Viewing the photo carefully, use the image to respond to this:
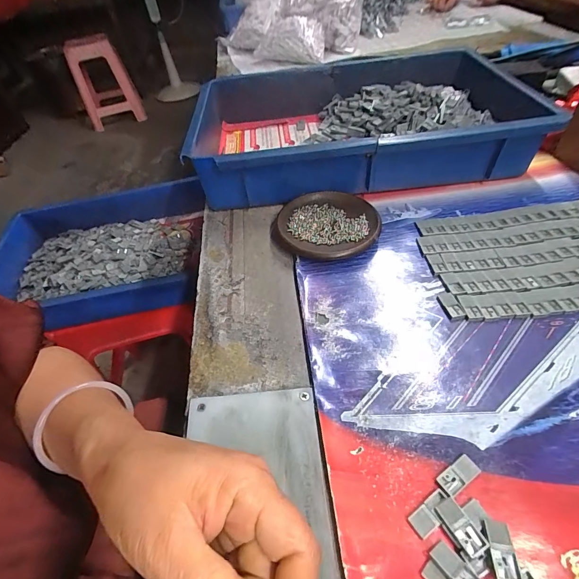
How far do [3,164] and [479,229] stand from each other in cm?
277.5

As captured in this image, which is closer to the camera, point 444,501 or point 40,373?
point 444,501

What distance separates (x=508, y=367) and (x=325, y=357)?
5.64 inches

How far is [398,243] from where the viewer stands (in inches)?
14.62

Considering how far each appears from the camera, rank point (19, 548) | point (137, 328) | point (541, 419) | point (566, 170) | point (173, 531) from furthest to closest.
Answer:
point (137, 328)
point (566, 170)
point (541, 419)
point (19, 548)
point (173, 531)

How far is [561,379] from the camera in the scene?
25.4 centimetres

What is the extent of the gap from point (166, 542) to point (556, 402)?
265 mm

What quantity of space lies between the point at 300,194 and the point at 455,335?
0.24 m

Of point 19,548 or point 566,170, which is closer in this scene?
point 19,548

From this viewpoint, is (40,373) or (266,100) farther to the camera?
(266,100)

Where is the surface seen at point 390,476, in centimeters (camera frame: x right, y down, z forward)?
(6.6, 12.3, 22.0)

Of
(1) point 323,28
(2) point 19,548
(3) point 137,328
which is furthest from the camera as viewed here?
(1) point 323,28

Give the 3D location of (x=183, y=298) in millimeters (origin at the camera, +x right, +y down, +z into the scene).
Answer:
(-170, 15, 541)

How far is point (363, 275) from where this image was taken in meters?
0.34

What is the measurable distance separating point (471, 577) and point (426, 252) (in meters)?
0.27

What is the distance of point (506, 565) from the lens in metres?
0.18

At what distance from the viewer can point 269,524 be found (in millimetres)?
143

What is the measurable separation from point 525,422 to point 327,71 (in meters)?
0.57

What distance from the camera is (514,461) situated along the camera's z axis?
21.9 centimetres

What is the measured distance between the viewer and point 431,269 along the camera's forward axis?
0.34 meters

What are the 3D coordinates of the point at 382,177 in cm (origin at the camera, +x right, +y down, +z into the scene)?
(11.2, -13.4, 41.2)

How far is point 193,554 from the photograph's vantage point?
13.4 centimetres

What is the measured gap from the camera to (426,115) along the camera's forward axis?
0.49 meters
